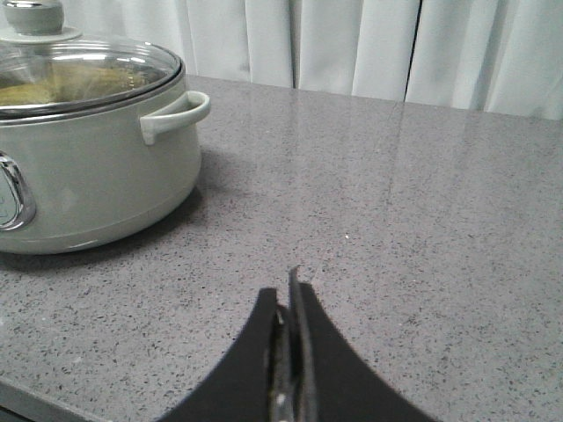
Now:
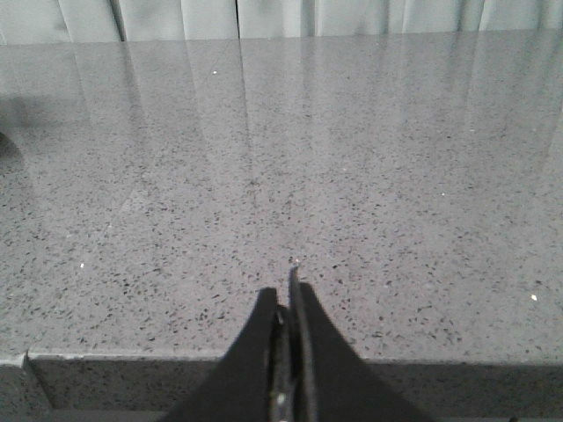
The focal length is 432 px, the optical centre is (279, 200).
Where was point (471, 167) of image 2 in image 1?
out of view
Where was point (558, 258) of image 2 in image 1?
out of view
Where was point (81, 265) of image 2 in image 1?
hidden
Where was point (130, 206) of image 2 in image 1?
hidden
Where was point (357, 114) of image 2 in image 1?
[523, 245]
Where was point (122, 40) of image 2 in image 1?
[294, 87]
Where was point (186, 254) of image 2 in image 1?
hidden
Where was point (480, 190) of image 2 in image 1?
out of view
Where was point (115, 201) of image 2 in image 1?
hidden
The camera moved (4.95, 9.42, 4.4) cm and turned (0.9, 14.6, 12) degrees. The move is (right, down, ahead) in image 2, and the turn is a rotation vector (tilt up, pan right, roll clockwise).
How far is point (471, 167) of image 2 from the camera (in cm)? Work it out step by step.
Match in image 1: out of view, so can't triangulate
Depth ≈ 31.9 cm
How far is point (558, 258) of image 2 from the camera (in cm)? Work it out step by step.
Match in image 1: out of view, so can't triangulate
Depth ≈ 23.0 cm
